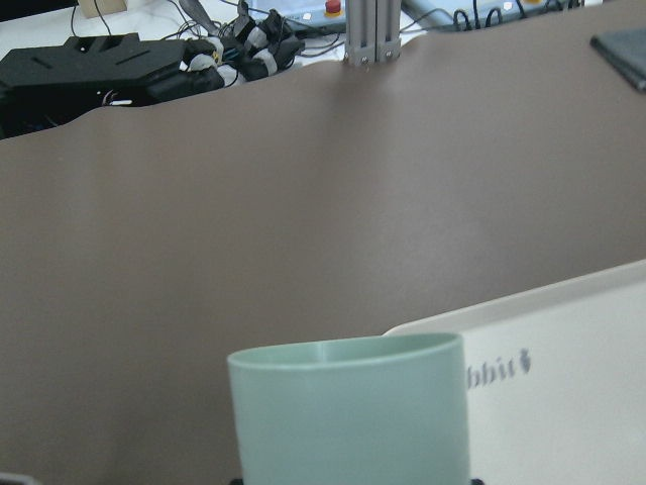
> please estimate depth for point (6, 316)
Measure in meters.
0.399m
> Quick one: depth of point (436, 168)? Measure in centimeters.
47.6cm
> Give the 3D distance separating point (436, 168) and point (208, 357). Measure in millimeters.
285mm
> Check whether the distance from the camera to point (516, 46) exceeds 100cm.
no
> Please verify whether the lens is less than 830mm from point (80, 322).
yes
